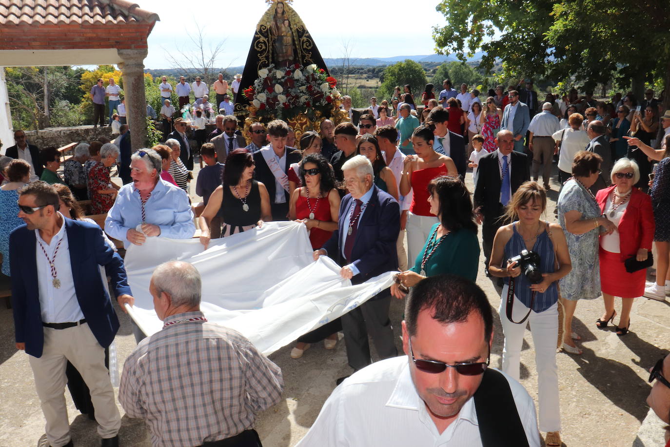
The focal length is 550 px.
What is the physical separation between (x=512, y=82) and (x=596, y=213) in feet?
74.1

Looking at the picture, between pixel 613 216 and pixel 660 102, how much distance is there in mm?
12925

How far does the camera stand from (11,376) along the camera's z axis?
18.0ft

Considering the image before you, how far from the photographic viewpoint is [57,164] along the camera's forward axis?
8.03m

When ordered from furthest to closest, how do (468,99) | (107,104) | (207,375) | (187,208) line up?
(107,104)
(468,99)
(187,208)
(207,375)

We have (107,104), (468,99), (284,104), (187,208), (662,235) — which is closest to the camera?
(187,208)

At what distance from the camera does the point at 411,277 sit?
409cm

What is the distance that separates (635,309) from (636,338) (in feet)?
2.81

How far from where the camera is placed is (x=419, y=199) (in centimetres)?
638

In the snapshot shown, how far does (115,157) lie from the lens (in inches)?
328

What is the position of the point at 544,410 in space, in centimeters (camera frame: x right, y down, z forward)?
(157, 140, 414)

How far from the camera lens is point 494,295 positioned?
23.1ft

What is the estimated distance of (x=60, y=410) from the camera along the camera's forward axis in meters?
4.25

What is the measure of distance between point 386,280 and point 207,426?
76.2 inches

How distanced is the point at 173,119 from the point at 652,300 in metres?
17.4

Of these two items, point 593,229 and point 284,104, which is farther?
point 284,104

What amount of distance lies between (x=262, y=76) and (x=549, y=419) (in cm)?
756

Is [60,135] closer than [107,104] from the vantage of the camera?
Yes

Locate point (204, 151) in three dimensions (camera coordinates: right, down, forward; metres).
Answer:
(-1.83, -1.02, 7.79)

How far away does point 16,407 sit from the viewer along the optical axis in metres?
4.97

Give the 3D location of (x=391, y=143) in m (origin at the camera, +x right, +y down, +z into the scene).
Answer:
(0.72, -1.03, 7.10)

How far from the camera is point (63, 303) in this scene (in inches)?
159

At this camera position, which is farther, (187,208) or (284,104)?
(284,104)
